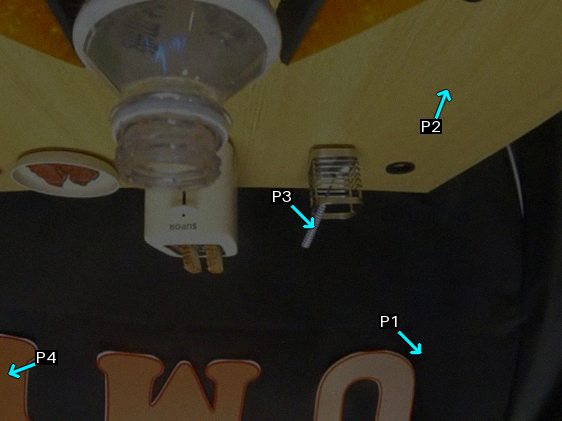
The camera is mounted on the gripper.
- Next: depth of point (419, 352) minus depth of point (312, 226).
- 194 mm
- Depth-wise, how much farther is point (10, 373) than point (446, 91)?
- 230 mm
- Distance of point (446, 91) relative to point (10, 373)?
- 1010 mm
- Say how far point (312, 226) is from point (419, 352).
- 476 mm
